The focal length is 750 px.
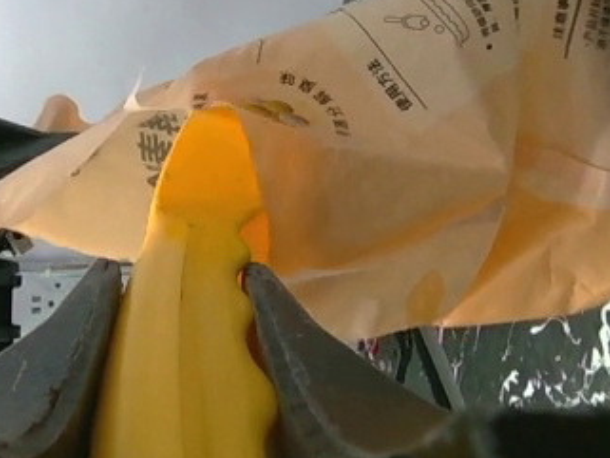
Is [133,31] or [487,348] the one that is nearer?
[487,348]

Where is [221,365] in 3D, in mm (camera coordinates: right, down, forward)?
(-11, 18, 97)

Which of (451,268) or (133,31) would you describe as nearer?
(451,268)

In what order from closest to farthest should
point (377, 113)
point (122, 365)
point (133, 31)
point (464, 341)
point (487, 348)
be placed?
1. point (122, 365)
2. point (377, 113)
3. point (487, 348)
4. point (464, 341)
5. point (133, 31)

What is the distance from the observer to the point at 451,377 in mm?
563

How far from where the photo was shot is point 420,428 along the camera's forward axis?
7.1cm

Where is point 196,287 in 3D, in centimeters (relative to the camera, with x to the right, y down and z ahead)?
(-1.7, 0.9, 11.5)

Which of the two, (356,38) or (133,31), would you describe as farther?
(133,31)

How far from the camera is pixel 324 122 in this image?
208 millimetres

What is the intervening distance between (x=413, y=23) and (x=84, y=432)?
182 millimetres

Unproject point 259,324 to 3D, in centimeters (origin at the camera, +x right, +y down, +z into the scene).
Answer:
(-0.7, 1.4, 10.9)

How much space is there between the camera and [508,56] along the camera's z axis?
23.5 cm

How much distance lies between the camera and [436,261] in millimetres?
229

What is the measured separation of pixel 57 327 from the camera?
0.332 ft

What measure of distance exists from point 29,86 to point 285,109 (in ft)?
2.457

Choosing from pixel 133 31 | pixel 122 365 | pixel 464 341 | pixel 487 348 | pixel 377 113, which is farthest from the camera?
pixel 133 31

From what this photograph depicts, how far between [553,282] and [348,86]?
117mm

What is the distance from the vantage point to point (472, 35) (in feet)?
0.763

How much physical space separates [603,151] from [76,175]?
16.7 centimetres

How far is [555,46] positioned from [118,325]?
0.597 feet

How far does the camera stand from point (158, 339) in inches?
3.93

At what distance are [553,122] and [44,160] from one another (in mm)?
163

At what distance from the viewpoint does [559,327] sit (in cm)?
40.7
